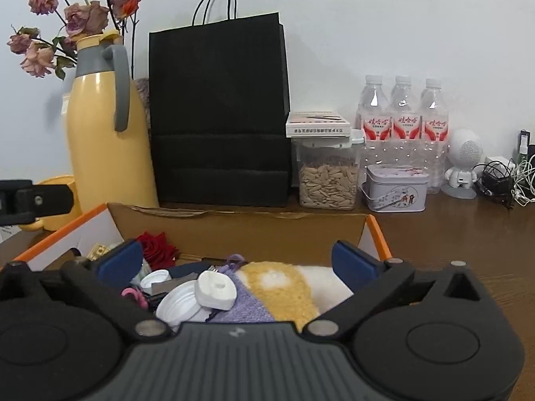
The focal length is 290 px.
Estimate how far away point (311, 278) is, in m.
0.213
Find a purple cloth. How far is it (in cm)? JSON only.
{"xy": [247, 309], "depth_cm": 15.7}
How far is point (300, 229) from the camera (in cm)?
30.8
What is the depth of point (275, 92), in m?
0.458
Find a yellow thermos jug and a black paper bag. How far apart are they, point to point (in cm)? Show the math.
Yellow thermos jug: at (107, 131), depth ≈ 40.1 cm
Black paper bag: at (218, 79), depth ≈ 48.6 cm
Offset across the image ≈ 18.8 cm
Depth offset = 48.6 − 40.1 = 8.5 cm
Distance = √(offset across the image² + depth offset²) = √(18.8² + 8.5²) = 20.6 cm
